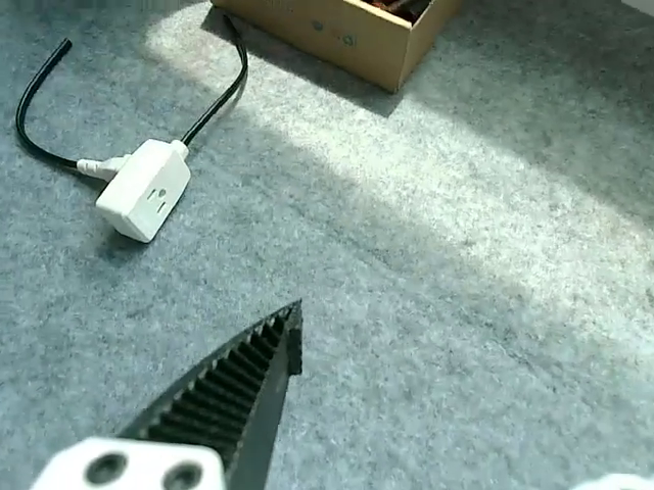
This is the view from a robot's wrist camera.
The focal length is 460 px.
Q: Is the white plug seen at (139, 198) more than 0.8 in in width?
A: yes
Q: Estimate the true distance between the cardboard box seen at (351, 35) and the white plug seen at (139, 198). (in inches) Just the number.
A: 6.2
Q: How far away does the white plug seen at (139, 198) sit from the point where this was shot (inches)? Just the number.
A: 8.8
